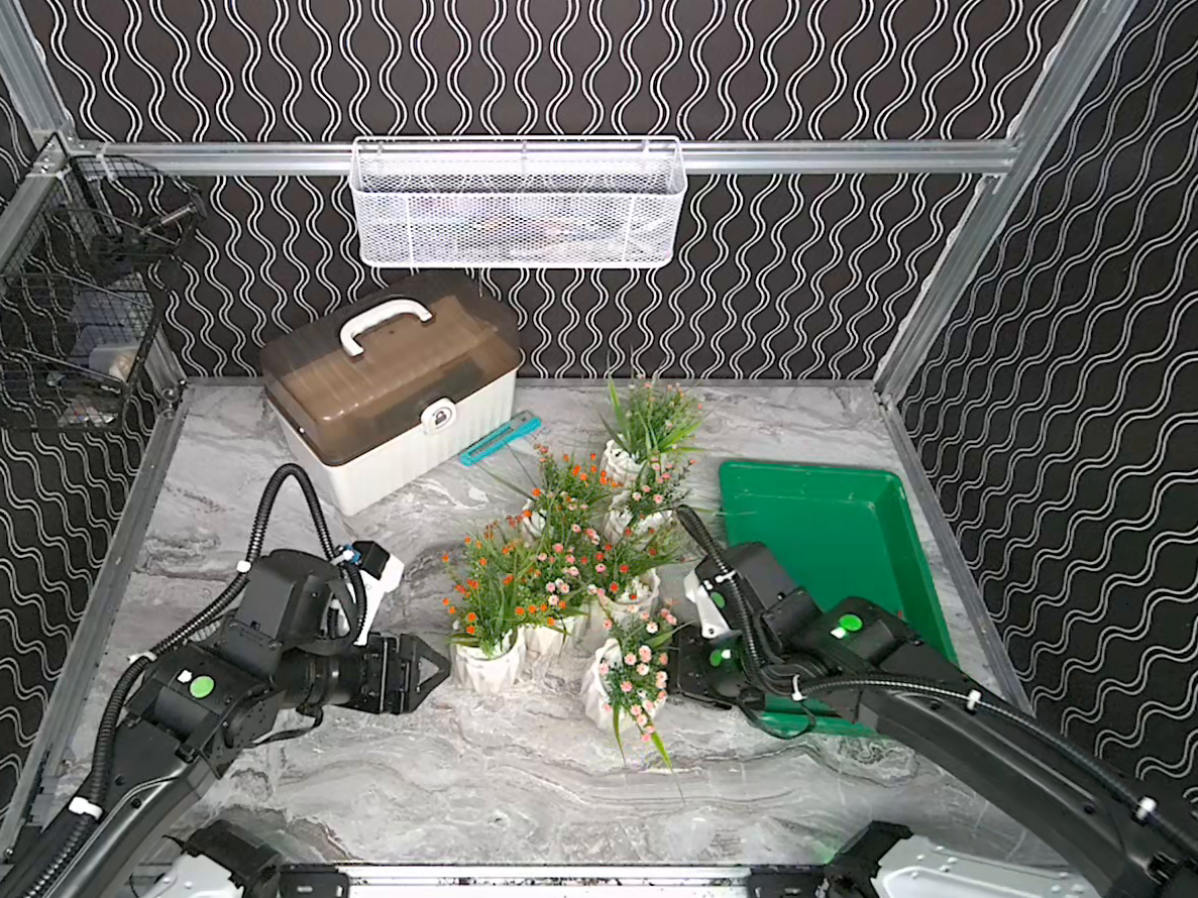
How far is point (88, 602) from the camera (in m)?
1.030
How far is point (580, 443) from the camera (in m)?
1.155
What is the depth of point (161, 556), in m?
1.025
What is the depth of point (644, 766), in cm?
85.7
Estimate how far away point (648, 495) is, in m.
0.914
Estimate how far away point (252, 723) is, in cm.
52.7
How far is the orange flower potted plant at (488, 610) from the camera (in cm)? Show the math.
True span ≈ 19.1 cm
Edges: (488, 527), (488, 692)
Span in the image = 692 − 527 = 165 px
Focal length ≈ 750 px
Depth = focal length × true span ÷ span in the image = 750 × 19.1 ÷ 165 = 86.8 cm
